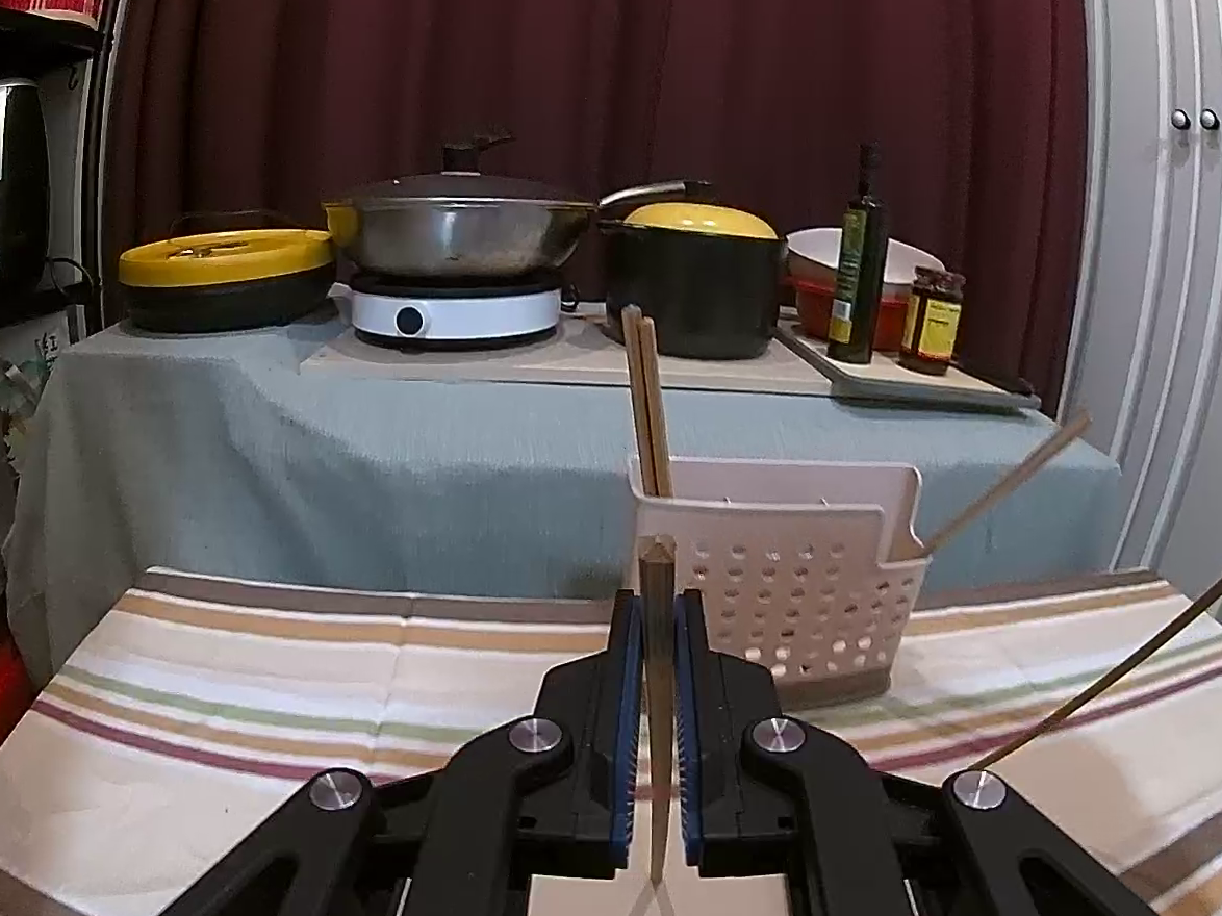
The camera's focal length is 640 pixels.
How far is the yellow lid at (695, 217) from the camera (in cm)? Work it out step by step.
Actual span ≈ 16.1 cm
Opposite edges: (634, 210), (772, 227)
Span in pixels = √((772 - 634)² + (227 - 210)²) = 139 px
Distance from the camera = focal length · actual span / span in pixels = 640 · 16.1 / 139 = 74.1 cm
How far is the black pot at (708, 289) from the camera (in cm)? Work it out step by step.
Actual span ≈ 20.2 cm
Opposite edges: (607, 276), (779, 286)
Span in pixels = √((779 - 607)² + (286 - 276)²) = 172 px
Distance from the camera = focal length · actual span / span in pixels = 640 · 20.2 / 172 = 75.2 cm
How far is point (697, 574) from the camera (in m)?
0.344
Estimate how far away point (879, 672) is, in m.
0.396
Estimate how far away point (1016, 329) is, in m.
0.978
